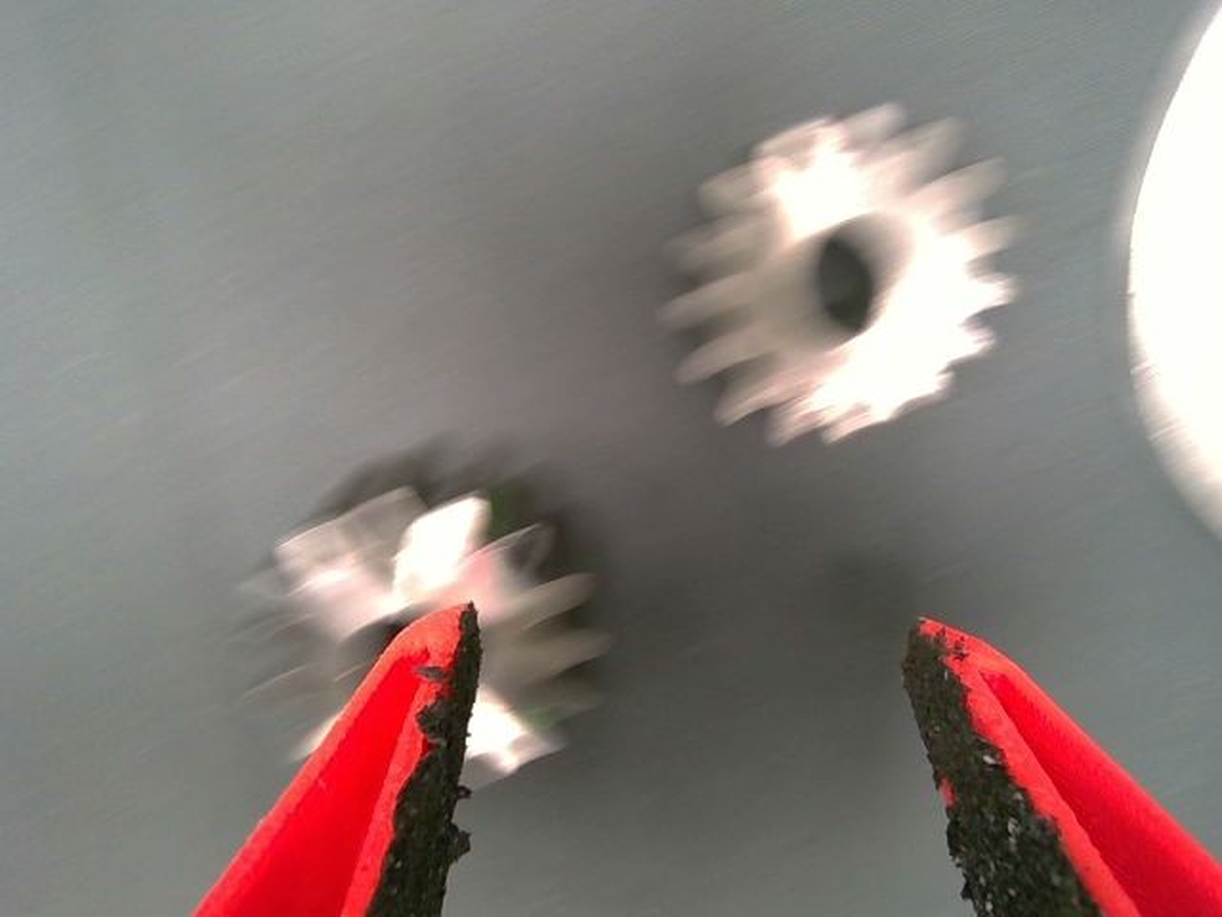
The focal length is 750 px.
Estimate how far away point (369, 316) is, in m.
0.126
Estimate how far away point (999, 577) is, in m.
0.144
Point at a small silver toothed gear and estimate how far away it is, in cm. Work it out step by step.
Location: (854, 190)
Endpoints: (662, 316), (1011, 238)
Span in pixels = √((1011 - 662)² + (316 - 238)²) = 358 px
Real span ≈ 5.9 cm
Distance from the camera = focal length × real span / span in pixels = 750 × 5.9 / 358 = 12.4 cm
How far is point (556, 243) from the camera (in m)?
0.123
